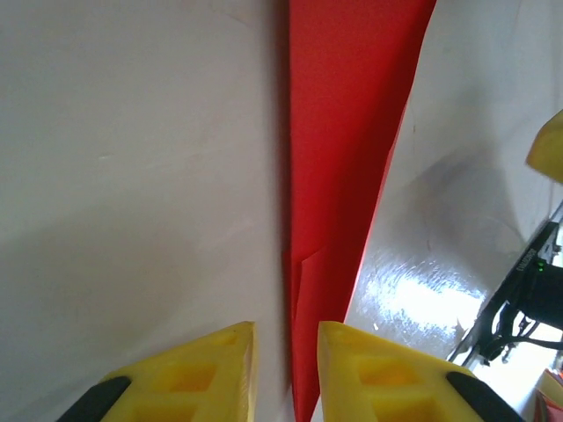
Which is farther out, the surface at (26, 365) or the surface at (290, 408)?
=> the surface at (290, 408)
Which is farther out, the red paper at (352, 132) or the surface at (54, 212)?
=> the red paper at (352, 132)
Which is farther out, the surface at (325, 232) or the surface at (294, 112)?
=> the surface at (325, 232)
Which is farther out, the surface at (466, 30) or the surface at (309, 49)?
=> the surface at (466, 30)
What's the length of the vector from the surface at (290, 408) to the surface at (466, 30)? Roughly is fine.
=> 21 cm
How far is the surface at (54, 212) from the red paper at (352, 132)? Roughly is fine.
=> 10 cm
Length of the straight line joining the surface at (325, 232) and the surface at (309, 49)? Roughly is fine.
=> 7 cm
